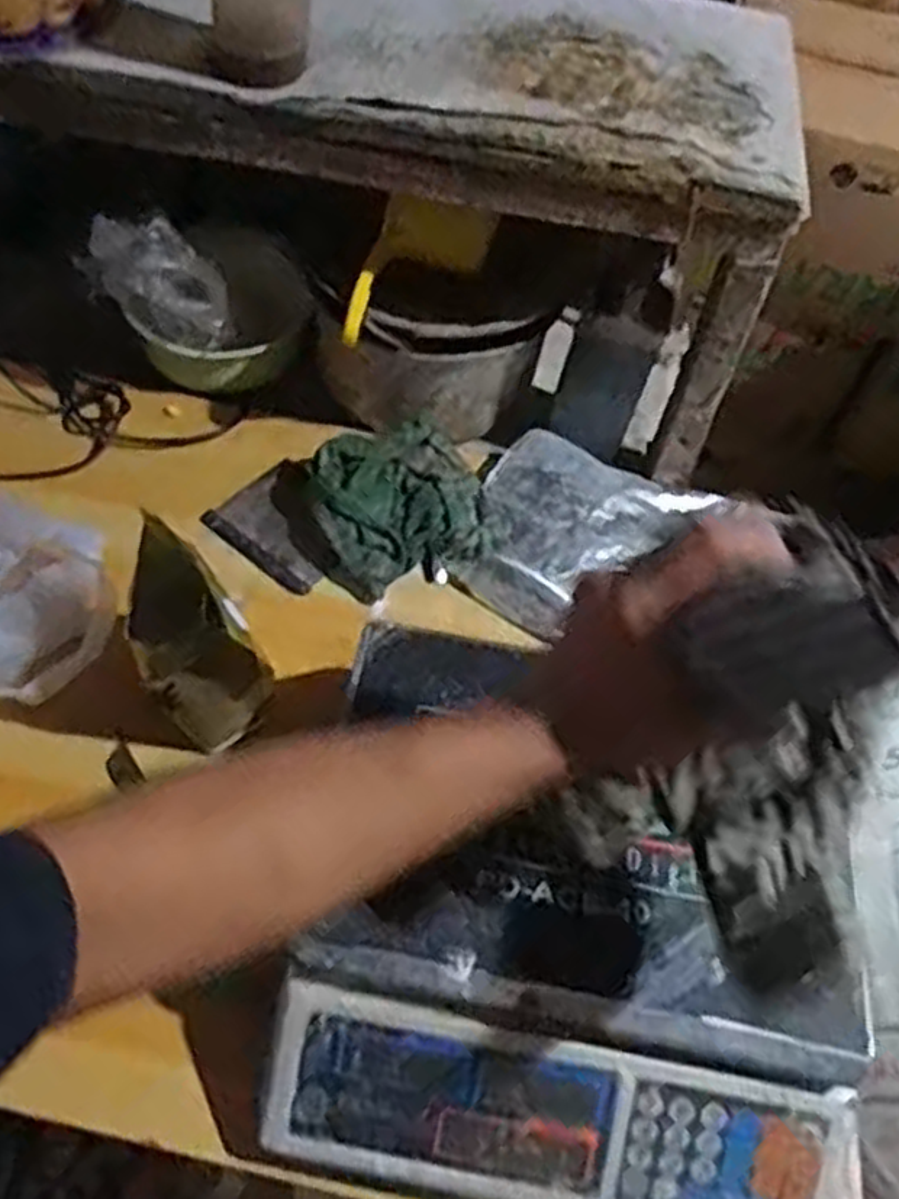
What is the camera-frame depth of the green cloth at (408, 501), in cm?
85.8
